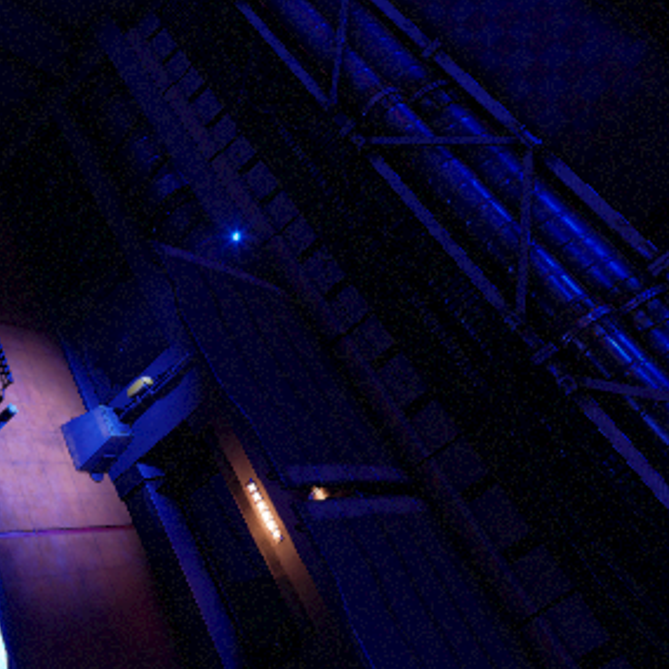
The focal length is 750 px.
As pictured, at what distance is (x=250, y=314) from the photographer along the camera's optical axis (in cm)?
1194

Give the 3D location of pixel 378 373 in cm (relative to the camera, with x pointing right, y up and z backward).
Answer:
(66, -57, -1385)

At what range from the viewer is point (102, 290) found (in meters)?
17.6

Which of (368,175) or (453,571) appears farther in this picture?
(368,175)

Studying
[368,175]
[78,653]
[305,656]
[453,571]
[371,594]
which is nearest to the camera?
[371,594]

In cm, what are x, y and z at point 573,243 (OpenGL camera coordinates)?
(356, 150, -1222)

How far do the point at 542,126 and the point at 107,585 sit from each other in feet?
41.9

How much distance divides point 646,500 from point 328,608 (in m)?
5.28

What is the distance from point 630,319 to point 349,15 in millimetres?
7818

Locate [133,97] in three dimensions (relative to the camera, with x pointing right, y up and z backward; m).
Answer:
(-5.25, 6.17, -18.36)

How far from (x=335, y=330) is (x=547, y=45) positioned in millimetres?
8232

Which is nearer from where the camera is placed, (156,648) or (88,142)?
(156,648)

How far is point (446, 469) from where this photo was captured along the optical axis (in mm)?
13118

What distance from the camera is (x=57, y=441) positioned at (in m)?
15.4

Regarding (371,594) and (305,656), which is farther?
(305,656)

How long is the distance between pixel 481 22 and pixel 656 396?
1069 centimetres

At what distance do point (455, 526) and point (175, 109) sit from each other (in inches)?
420

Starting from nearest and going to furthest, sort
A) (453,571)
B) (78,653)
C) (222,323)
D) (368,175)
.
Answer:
(222,323) < (453,571) < (78,653) < (368,175)

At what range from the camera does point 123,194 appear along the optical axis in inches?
714

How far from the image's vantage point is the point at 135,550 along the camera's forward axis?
15370 millimetres

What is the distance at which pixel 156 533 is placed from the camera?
15.5 meters

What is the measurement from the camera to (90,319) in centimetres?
1760

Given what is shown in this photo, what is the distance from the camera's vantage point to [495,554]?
12595 millimetres
